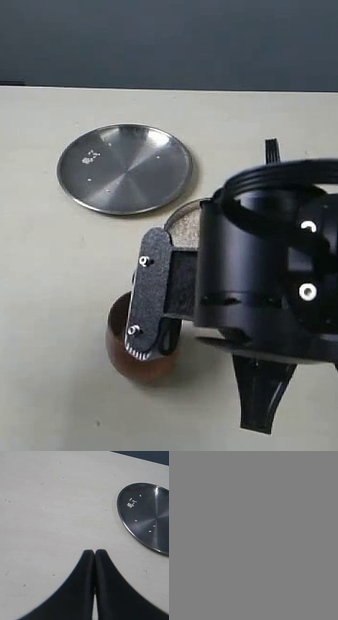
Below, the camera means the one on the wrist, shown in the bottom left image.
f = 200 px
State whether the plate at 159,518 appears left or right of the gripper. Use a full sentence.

Relative to the gripper, the plate at 159,518 is on the right.

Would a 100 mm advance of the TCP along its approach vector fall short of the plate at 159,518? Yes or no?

yes

